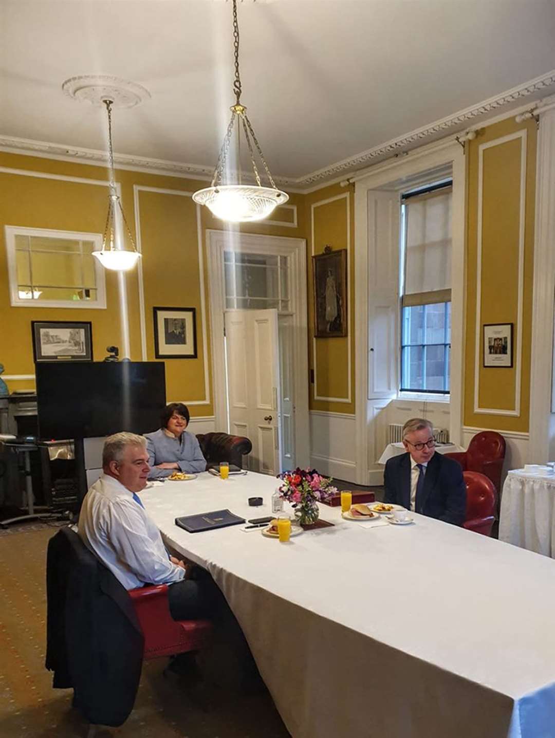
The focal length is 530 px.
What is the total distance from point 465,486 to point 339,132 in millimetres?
3524

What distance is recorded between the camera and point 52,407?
4711 mm

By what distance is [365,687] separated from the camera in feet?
5.01

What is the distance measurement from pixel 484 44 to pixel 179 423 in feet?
11.0

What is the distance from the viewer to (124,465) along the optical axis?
2.19m

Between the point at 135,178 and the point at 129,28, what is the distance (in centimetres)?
240

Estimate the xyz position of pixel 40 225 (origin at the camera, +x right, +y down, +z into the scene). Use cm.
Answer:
(-228, -138, 510)

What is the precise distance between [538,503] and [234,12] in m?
3.51

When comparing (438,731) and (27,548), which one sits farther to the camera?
(27,548)

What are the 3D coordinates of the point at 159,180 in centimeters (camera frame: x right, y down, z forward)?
(-126, -202, 567)

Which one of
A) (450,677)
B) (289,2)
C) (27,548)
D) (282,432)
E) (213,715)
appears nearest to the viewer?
(450,677)

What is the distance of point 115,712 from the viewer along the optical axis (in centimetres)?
194

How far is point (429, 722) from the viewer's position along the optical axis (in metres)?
1.38

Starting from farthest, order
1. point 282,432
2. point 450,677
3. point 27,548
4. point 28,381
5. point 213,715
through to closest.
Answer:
point 282,432
point 28,381
point 27,548
point 213,715
point 450,677

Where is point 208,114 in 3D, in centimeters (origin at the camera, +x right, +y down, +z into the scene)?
(-58, -213, 442)

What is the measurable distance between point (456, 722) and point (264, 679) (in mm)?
838

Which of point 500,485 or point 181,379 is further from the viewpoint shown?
point 181,379

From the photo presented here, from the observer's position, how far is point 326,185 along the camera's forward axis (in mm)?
6270

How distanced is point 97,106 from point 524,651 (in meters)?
4.50

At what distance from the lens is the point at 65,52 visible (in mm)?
3467

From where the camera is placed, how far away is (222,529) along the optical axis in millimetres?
2486

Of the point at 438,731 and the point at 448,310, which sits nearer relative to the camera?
the point at 438,731

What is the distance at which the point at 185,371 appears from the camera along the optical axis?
19.2ft
